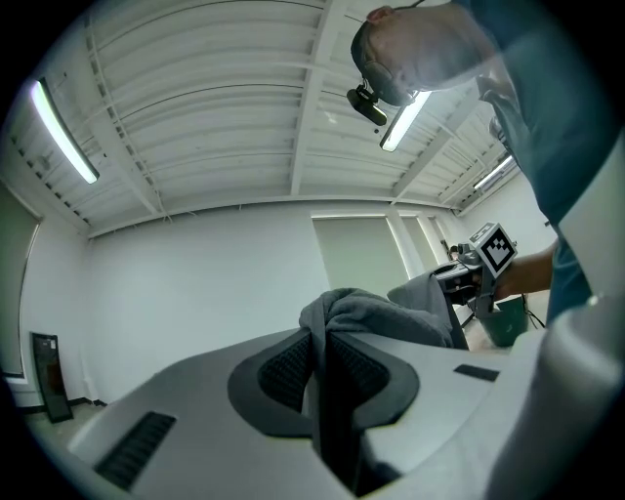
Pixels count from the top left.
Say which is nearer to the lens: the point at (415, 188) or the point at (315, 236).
point at (315, 236)
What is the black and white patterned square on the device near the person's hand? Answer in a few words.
A square fiducial marker
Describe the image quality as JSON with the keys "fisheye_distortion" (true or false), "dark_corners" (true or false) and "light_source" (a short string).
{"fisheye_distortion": true, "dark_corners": true, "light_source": "ceiling tube lights"}
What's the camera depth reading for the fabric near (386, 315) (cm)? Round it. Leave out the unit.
10
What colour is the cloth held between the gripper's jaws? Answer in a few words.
Grey
